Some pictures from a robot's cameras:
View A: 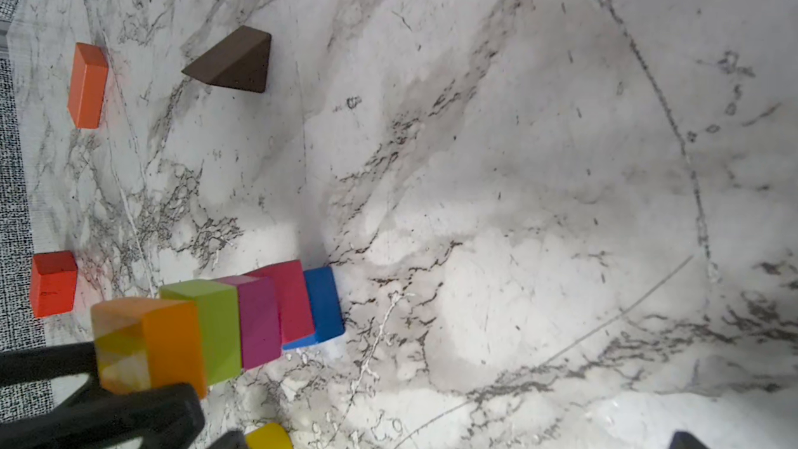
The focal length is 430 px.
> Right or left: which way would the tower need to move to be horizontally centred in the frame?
right
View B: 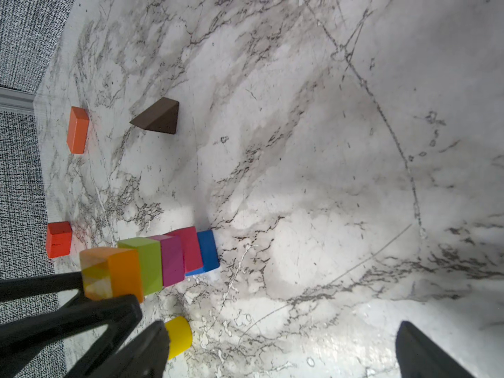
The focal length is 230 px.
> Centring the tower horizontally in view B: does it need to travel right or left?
right
